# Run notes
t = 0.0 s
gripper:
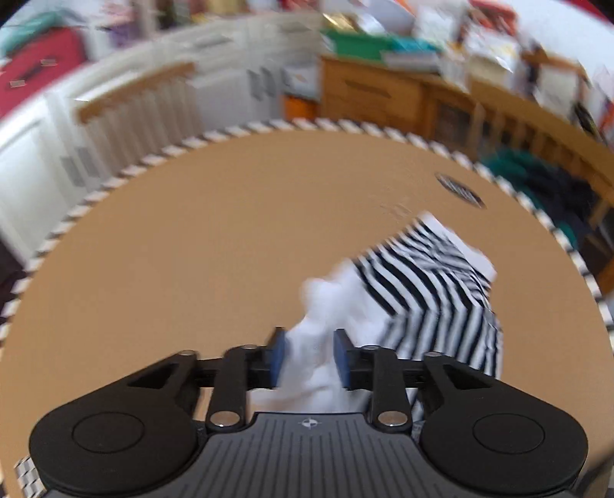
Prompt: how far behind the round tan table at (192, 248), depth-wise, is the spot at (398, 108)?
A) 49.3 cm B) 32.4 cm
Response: A

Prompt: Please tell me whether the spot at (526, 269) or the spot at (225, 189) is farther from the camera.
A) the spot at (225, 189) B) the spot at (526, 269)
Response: A

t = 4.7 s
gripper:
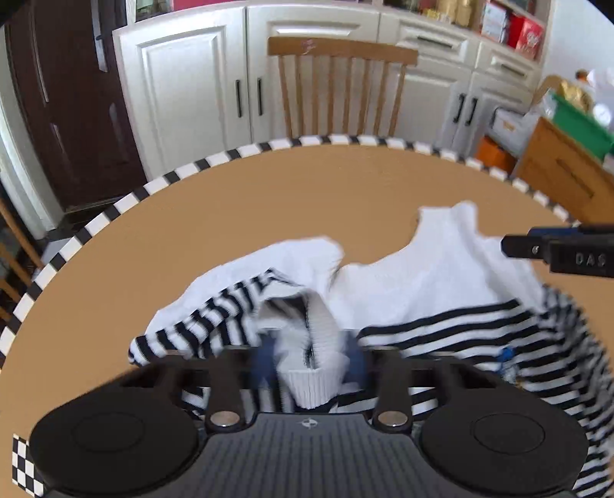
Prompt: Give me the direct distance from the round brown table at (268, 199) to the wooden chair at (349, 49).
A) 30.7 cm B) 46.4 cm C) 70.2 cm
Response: C

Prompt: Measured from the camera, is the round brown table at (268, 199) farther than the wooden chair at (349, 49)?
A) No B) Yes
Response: A

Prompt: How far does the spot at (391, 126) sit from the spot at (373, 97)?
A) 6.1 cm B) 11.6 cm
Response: B

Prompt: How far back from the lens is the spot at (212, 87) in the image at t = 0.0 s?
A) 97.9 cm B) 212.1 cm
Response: A

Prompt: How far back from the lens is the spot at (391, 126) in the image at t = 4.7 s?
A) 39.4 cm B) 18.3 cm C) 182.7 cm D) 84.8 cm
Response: D

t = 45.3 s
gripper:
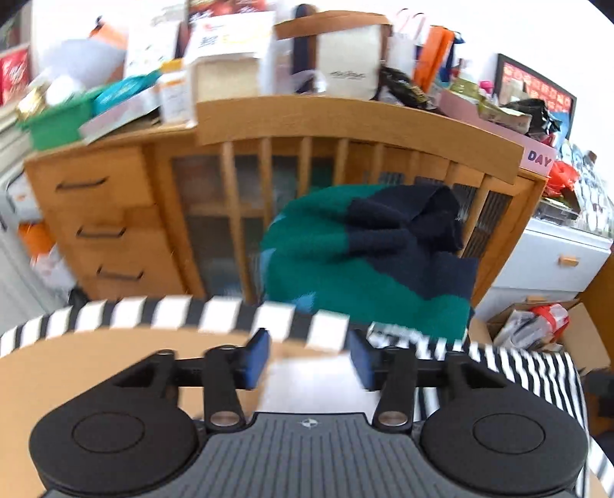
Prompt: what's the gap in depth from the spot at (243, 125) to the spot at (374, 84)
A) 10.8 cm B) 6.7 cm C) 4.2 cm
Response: A

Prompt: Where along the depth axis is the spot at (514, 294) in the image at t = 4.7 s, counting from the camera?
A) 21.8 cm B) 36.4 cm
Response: A

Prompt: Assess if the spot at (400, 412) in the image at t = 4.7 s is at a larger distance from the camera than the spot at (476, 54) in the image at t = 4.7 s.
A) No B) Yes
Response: A

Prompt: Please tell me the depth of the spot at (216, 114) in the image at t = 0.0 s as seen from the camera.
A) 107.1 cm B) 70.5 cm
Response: A

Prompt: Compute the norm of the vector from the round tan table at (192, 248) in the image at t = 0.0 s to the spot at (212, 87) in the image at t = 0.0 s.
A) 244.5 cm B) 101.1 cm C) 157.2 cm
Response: B

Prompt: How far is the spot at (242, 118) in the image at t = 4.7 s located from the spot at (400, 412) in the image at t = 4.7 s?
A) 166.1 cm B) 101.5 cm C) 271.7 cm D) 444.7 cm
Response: B

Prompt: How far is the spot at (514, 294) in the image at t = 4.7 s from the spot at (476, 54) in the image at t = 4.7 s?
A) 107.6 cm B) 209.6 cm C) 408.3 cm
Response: A

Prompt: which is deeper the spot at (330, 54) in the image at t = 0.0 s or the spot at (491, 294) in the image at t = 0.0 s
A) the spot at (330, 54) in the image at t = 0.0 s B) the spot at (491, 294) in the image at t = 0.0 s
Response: A

